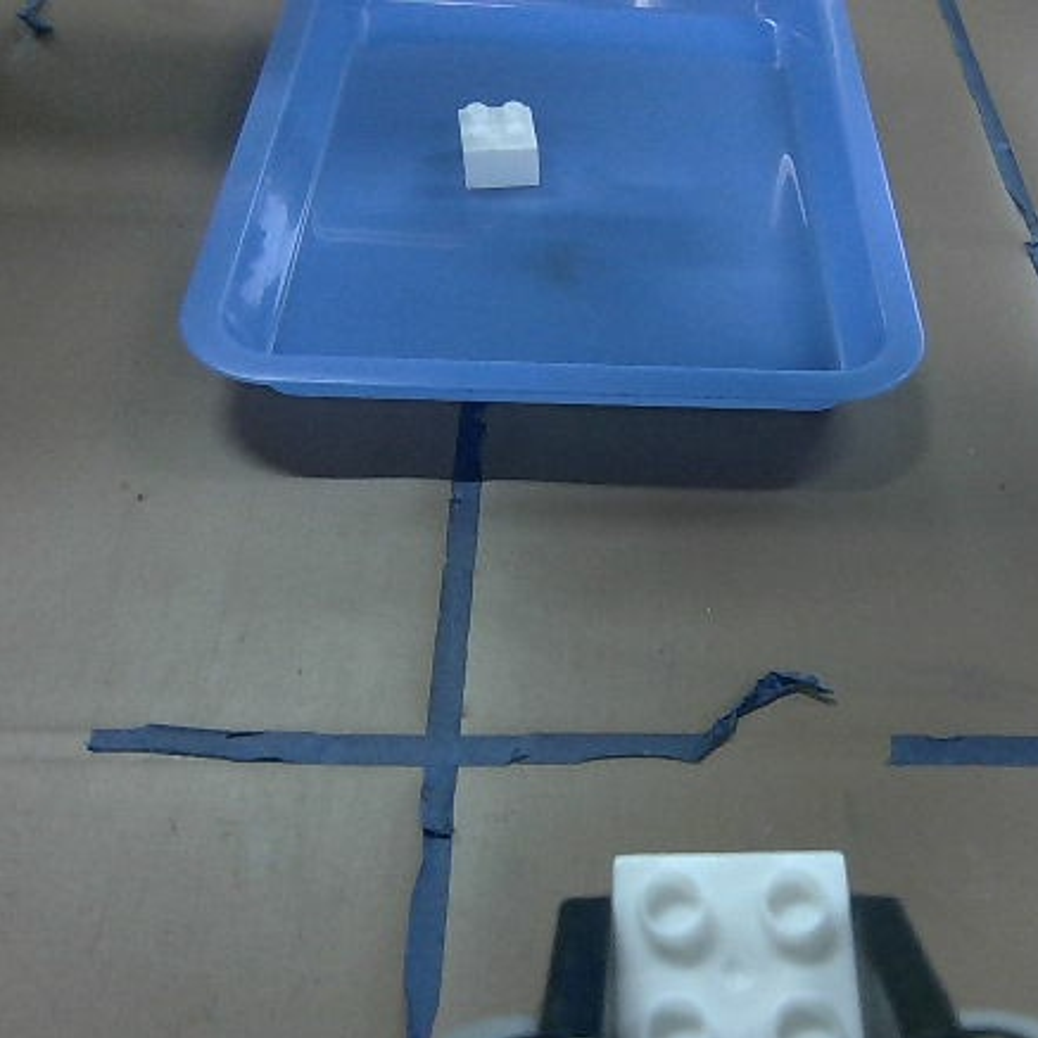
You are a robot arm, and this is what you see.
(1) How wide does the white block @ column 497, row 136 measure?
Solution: 31 mm
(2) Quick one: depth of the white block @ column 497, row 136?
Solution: 479 mm
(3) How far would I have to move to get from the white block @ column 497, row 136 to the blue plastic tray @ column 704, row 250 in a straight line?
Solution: 103 mm
